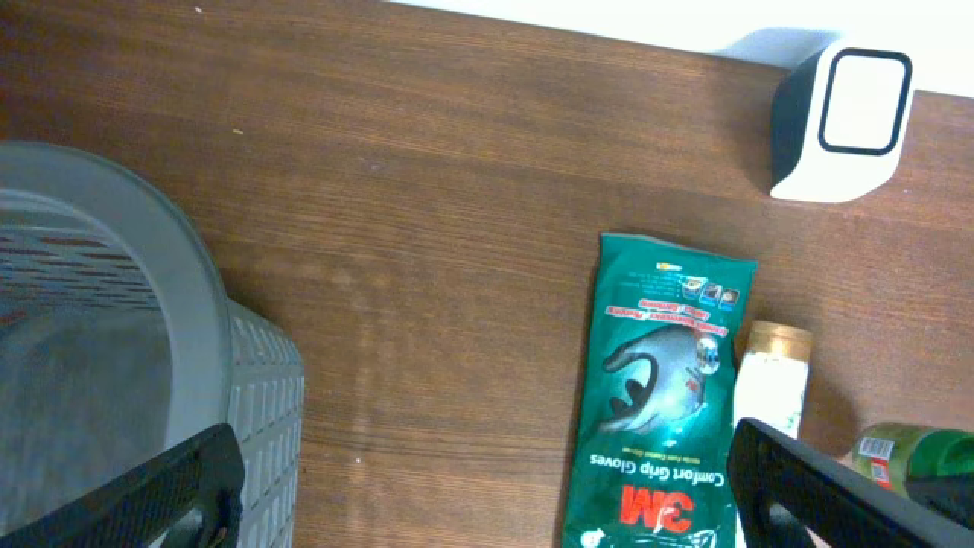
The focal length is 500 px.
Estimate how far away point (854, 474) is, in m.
0.073
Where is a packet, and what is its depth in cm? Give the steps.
Location: (650, 500)
Edge pixels: (584, 390), (731, 401)
Span in pixels = sqrt((731 - 584)^2 + (401 - 390)^2) = 147 px
Physical span: about 12.7 cm
Depth = focal length * physical span / span in pixels = 500 * 12.7 / 147 = 43.2 cm
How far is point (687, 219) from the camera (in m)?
0.471
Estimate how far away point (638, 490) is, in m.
0.406
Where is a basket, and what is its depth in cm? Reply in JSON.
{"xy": [143, 360], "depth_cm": 39.7}
